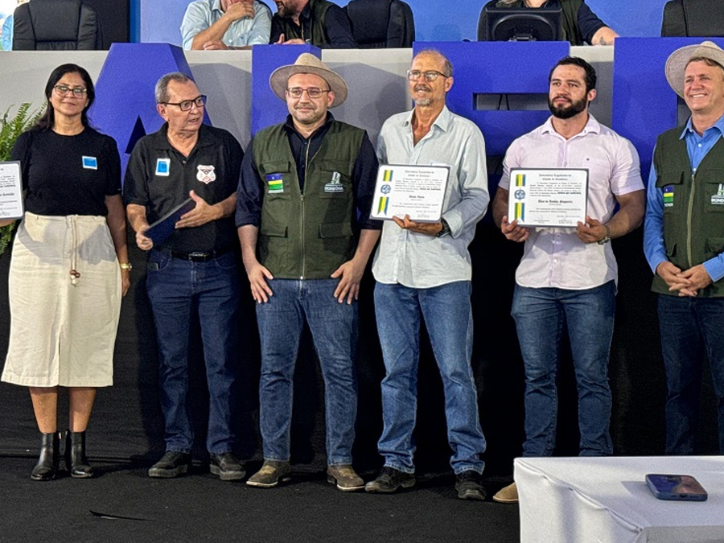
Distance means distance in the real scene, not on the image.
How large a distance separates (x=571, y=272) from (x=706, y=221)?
51 centimetres

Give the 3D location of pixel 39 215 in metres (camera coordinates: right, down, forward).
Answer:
(-1.25, -0.21, 4.38)

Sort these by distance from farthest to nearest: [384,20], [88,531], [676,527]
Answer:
1. [384,20]
2. [88,531]
3. [676,527]

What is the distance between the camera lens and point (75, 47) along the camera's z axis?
20.5 feet

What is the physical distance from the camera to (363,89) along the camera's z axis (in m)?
4.99

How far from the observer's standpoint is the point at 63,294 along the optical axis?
438 centimetres

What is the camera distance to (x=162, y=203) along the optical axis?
175 inches

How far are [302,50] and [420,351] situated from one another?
1.40 metres

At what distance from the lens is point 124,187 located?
4496mm

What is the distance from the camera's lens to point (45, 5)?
20.4 feet

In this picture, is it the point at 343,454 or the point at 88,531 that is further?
the point at 343,454

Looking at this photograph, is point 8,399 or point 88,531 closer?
point 88,531

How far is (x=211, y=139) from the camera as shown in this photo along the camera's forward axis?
450cm

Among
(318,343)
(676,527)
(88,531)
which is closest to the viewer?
(676,527)

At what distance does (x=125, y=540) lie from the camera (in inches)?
141

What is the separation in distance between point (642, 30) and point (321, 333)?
449cm

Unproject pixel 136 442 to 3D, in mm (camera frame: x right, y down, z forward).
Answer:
(-955, 722, 4789)

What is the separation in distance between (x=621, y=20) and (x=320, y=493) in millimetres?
4852

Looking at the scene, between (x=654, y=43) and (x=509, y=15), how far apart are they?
65cm

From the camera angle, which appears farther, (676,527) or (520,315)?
(520,315)

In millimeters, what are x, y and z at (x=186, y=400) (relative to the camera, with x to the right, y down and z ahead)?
(-711, 521, 4572)

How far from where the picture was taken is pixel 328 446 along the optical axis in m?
4.38

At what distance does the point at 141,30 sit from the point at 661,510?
24.1ft
